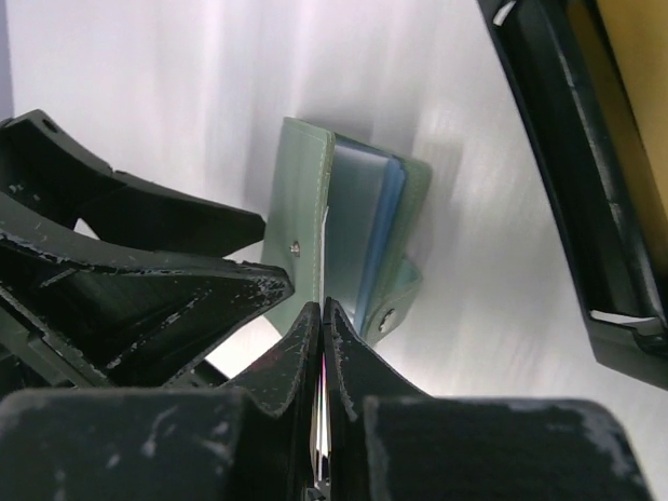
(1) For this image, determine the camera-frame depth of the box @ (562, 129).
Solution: 0.111m
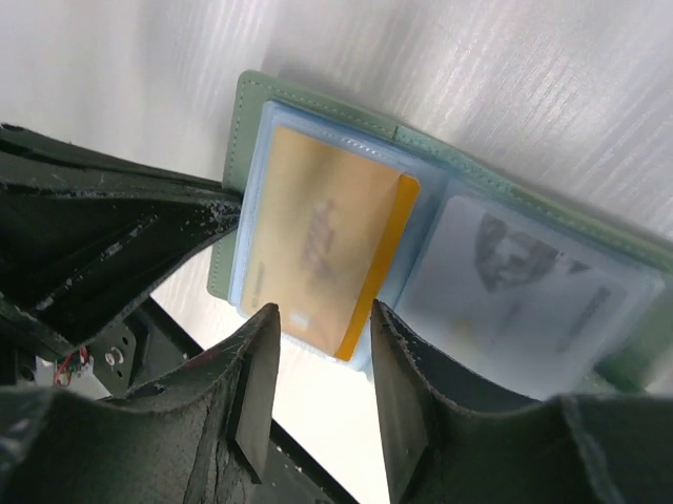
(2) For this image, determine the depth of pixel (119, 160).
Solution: 0.145m
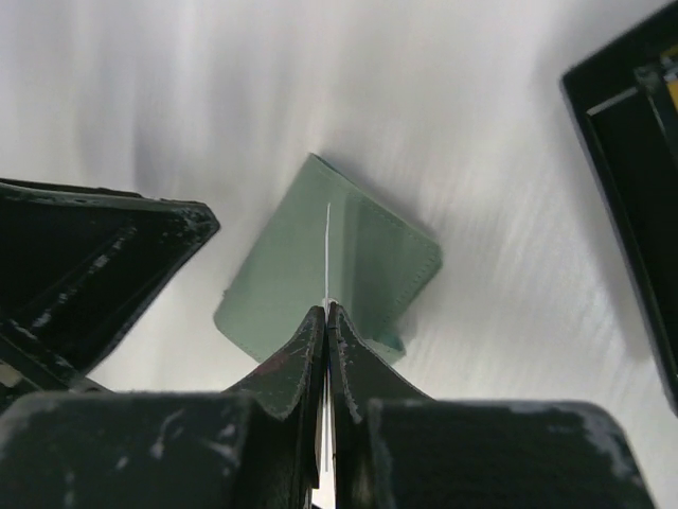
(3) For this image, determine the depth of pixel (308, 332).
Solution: 0.114m
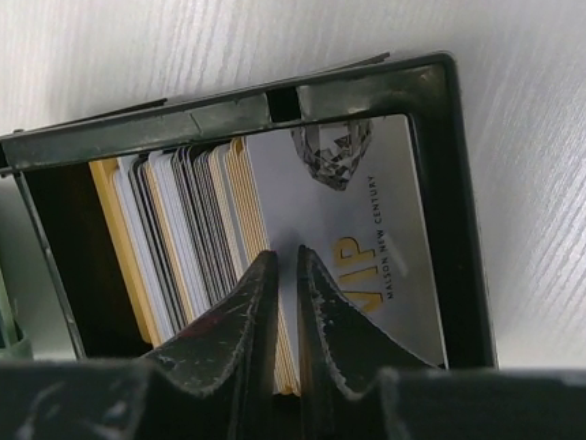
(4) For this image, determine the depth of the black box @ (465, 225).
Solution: 0.133m
